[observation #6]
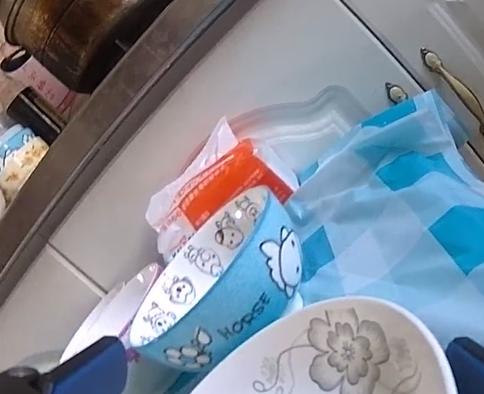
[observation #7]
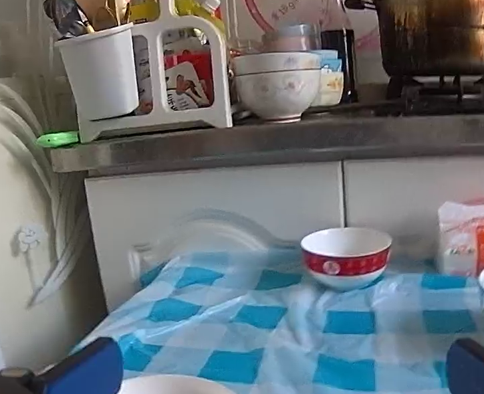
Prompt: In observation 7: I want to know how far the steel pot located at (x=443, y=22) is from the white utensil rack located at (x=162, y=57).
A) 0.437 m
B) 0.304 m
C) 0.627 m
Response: A

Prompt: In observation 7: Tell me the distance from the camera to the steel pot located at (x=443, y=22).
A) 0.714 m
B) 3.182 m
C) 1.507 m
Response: A

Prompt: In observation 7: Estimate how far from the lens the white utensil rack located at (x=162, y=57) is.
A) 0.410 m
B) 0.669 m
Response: B

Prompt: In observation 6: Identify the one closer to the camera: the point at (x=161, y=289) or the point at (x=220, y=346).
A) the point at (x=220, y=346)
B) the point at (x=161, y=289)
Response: A

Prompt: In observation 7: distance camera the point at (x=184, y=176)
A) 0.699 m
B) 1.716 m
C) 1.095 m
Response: A

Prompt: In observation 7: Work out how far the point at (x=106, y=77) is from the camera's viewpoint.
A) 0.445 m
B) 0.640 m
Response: B

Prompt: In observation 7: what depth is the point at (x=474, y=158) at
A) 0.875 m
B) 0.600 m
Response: B

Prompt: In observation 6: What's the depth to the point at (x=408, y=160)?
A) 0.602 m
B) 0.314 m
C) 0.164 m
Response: B

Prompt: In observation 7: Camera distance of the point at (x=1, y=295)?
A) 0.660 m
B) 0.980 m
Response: A

